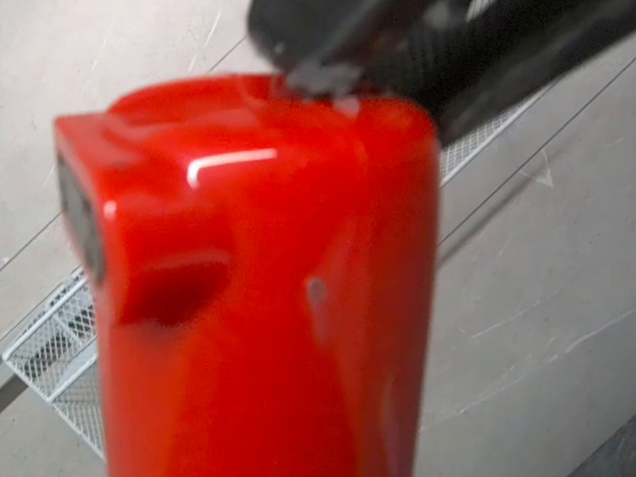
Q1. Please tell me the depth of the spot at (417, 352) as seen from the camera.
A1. Depth: 6.6 centimeters.

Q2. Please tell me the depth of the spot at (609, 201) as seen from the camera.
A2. Depth: 55.6 centimeters.

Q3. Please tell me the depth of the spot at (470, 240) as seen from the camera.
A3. Depth: 54.7 centimeters.

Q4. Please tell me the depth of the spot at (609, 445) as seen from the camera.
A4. Depth: 56.7 centimeters.

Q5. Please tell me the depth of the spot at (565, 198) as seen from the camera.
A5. Depth: 55.1 centimeters.

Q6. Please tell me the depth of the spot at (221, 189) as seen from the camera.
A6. Depth: 5.0 centimeters.

